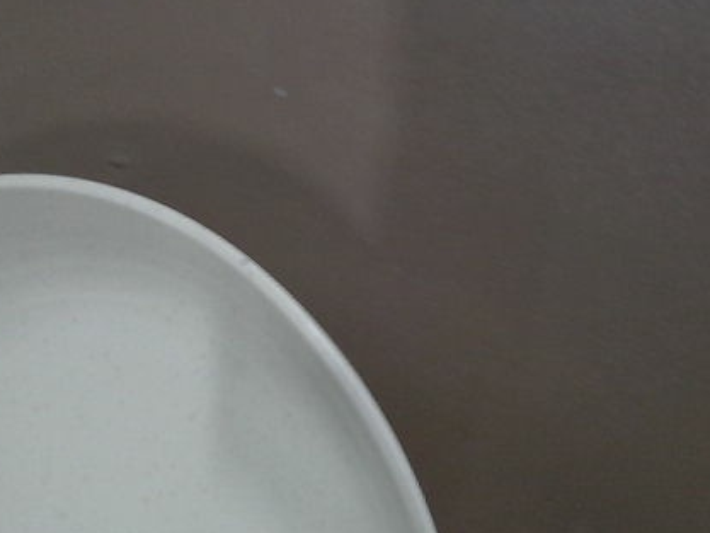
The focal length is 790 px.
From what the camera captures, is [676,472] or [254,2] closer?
[676,472]

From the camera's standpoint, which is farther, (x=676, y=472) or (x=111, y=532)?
(x=111, y=532)

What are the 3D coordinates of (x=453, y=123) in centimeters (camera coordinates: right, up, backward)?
(2.3, 3.3, -17.9)

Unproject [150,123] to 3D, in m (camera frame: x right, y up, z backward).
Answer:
(-0.051, 0.036, -0.199)

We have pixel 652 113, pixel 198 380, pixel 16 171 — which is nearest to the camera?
pixel 652 113

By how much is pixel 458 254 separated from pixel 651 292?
0.043m

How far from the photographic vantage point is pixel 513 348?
17.7cm

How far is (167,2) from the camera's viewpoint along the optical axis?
19.7cm

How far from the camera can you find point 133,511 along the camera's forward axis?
19.6 cm

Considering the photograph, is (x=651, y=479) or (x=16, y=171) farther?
(x=16, y=171)

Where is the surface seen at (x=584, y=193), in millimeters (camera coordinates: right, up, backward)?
(51, 16, -172)

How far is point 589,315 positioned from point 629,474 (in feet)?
0.117

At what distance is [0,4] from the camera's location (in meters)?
0.209

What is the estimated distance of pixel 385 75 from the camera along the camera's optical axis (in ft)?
0.601

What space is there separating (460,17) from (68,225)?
0.103 meters

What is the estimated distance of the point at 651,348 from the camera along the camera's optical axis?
0.169 metres

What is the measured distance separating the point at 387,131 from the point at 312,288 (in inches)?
1.62

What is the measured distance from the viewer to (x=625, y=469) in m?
0.171

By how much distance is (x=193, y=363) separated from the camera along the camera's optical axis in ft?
0.618

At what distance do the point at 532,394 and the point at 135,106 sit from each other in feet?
0.394

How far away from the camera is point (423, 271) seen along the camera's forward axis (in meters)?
0.182

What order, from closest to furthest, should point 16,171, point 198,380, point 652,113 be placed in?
1. point 652,113
2. point 198,380
3. point 16,171

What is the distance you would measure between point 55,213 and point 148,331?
0.035 metres
